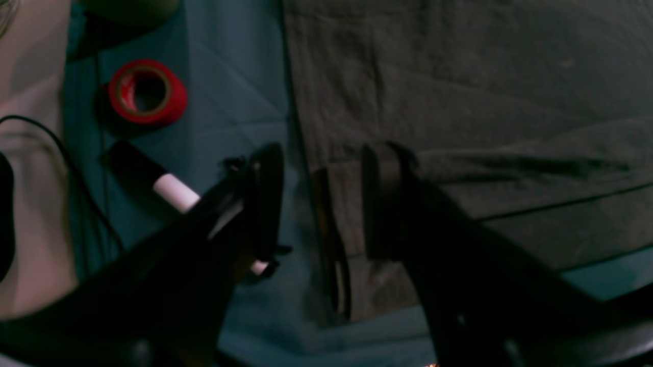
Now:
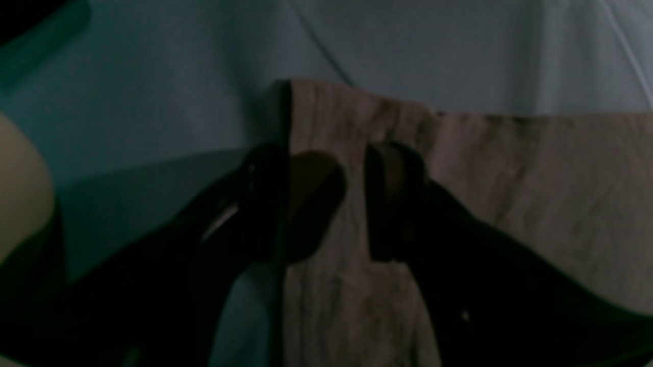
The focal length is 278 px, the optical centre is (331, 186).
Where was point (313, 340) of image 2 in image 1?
[309, 54]
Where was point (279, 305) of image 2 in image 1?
[287, 34]
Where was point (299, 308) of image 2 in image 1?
[298, 35]
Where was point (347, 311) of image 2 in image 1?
[327, 38]
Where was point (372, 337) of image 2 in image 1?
[346, 55]
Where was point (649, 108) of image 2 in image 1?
out of view
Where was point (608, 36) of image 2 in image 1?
out of view
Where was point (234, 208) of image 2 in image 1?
on the gripper
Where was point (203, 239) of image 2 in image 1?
on the gripper
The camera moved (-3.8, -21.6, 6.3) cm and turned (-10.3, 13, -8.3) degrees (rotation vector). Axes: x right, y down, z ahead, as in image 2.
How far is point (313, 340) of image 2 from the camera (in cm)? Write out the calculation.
Match in image 1: (309, 54)
Lens distortion: small
With the camera's turn undone = (309, 54) rotated by (10.3, -13, 8.3) degrees = (264, -28)
Parallax in y = -28 - 340 = -368 px
Pixels from centre = -28 - 186 = -214 px
Depth = (focal length · move down - pixels from centre · move ahead) / parallax = (278 · (-21.6) - (-214) · 6.3) / (-368) = (-6004.8 - (-1348.2)) / (-368) = -4656.6 / (-368) = 12.7 cm
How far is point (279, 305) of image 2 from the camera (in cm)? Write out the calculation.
Match in image 1: (287, 34)
Lens distortion: small
With the camera's turn undone = (287, 34) rotated by (10.3, -13, 8.3) degrees = (240, -62)
Parallax in y = -62 - 305 = -367 px
Pixels from centre = -62 - 186 = -248 px
Depth = (focal length · move down - pixels from centre · move ahead) / parallax = (278 · (-21.6) - (-248) · 6.3) / (-367) = (-6004.8 - (-1562.4)) / (-367) = -4442.4 / (-367) = 12.1 cm
